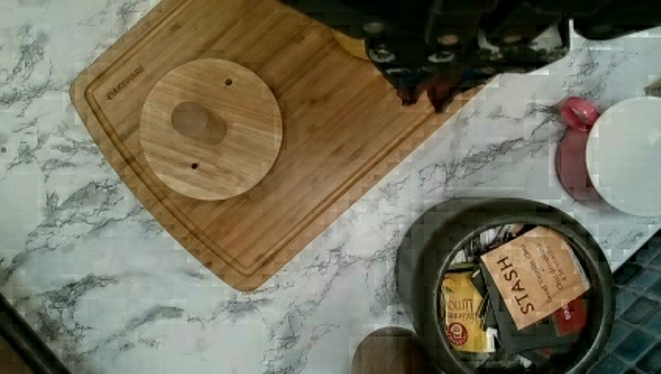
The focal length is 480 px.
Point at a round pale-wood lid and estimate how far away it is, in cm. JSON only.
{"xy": [211, 130], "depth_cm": 43.5}
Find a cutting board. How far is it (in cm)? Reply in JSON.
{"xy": [328, 133], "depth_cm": 50.8}
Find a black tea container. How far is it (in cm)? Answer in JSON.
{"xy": [512, 287], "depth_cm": 38.9}
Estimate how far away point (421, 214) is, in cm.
52.5
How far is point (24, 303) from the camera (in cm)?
52.5
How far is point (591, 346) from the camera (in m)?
0.379
